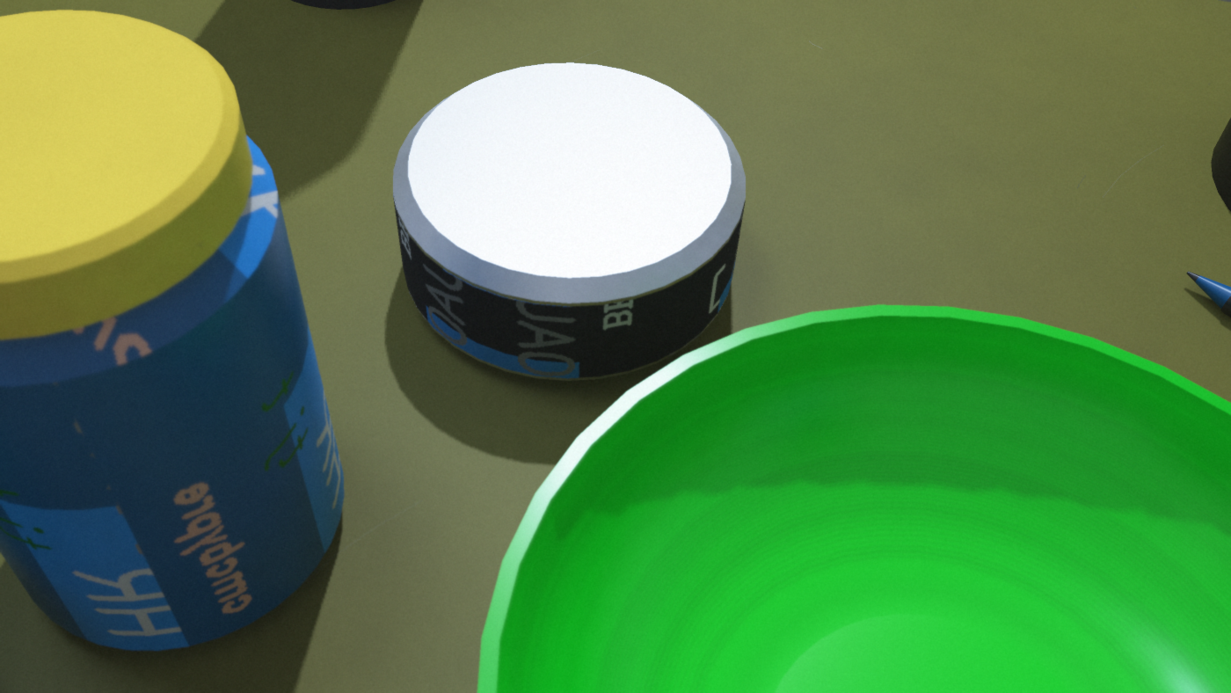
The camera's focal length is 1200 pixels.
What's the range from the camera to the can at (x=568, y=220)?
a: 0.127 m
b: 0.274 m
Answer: b
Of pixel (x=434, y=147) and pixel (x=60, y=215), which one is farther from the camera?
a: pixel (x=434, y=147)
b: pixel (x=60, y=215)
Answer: a
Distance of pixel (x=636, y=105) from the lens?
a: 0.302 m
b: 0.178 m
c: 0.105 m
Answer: a
